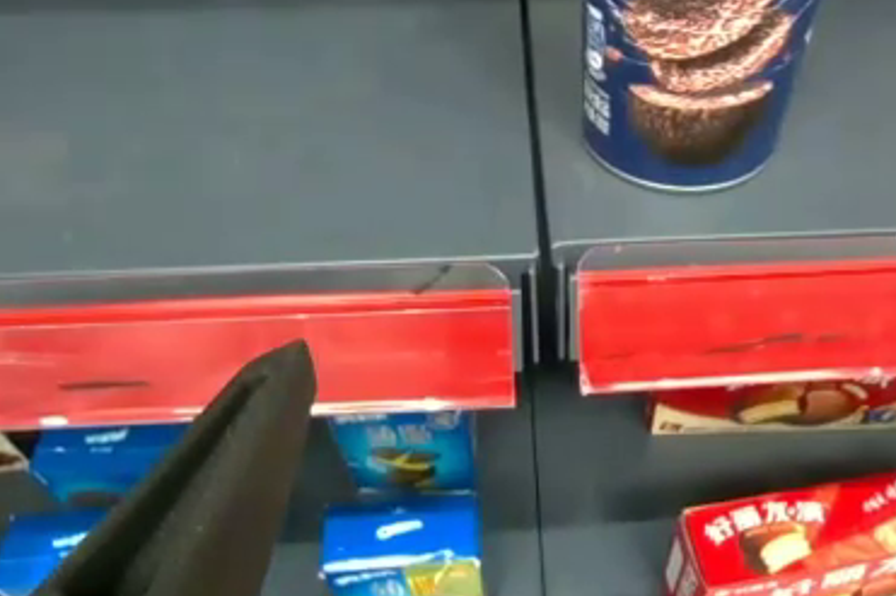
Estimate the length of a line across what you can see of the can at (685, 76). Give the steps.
True size: about 5.9 cm
Endpoints: (585, 76), (793, 76)
Size in pixels = 793 - 585 = 208 px
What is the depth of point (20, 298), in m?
0.24
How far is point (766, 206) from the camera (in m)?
0.24
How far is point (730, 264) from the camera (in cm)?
23.8
